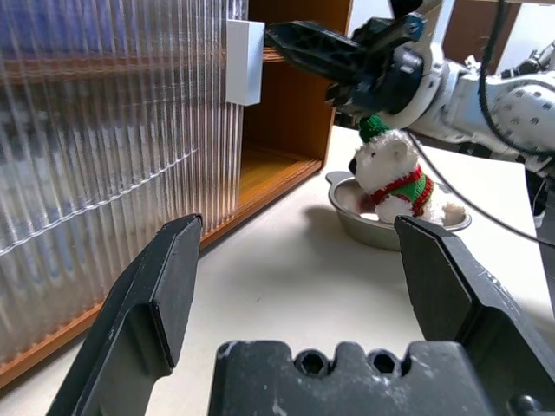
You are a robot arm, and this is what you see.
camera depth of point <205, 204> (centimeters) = 30.6
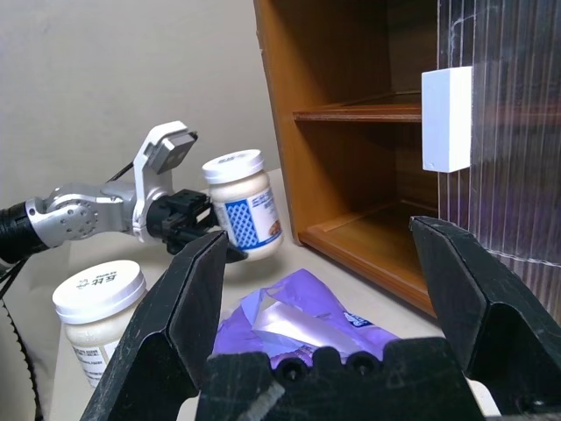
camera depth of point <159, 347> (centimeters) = 6.7
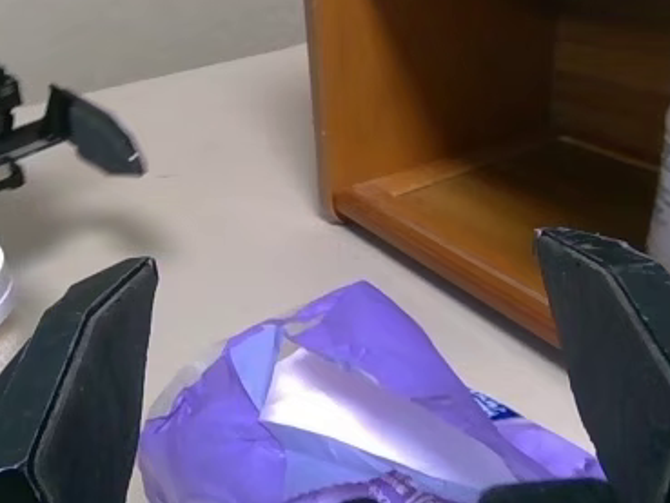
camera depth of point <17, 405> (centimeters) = 7.1
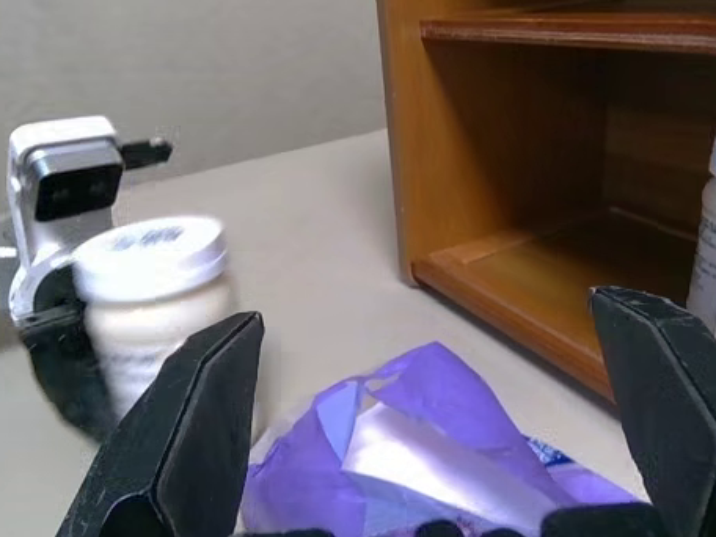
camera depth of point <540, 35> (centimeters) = 28.9
